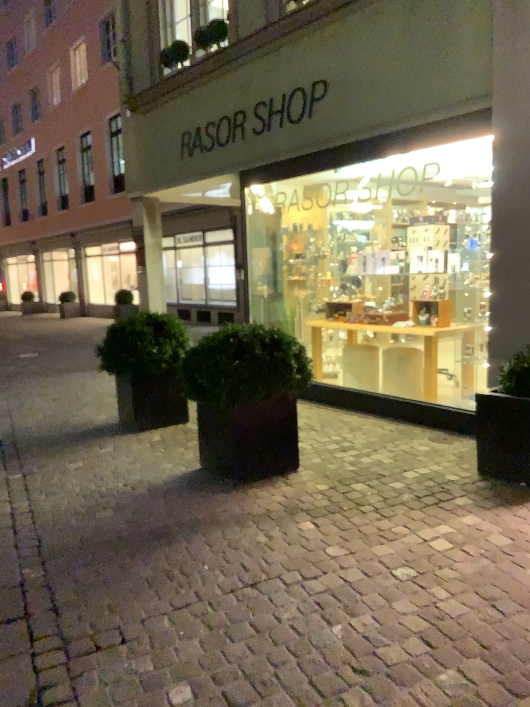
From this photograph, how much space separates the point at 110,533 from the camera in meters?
3.06

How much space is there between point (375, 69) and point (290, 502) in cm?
348

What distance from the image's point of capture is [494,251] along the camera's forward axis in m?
4.07

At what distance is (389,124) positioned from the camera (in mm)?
4680

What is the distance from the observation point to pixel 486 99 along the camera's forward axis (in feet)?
13.4

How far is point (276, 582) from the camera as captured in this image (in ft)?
8.11

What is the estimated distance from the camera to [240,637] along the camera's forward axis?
2.12m

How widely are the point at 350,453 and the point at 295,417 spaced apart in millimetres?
919

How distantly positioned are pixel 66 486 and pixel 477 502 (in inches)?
97.9

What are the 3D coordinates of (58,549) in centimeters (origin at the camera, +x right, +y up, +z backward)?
(-101, -100, -291)

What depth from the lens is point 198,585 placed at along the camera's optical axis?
8.17ft

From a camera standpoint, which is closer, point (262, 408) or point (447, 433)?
point (262, 408)

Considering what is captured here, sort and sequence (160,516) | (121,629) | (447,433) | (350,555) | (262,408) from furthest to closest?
(447,433)
(262,408)
(160,516)
(350,555)
(121,629)

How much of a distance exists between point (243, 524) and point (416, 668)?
4.29ft

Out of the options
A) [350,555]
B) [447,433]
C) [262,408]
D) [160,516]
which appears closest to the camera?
[350,555]

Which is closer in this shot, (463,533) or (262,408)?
(463,533)

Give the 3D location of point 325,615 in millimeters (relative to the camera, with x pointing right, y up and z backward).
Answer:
(232, -1011, -2217)

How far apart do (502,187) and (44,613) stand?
3655mm

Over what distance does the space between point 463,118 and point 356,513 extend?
9.49 feet

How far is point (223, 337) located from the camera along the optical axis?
145 inches

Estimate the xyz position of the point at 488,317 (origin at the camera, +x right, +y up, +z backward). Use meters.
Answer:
(1.58, 0.20, -4.15)

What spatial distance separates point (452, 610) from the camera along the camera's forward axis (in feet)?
7.26

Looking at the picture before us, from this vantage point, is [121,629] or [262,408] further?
[262,408]
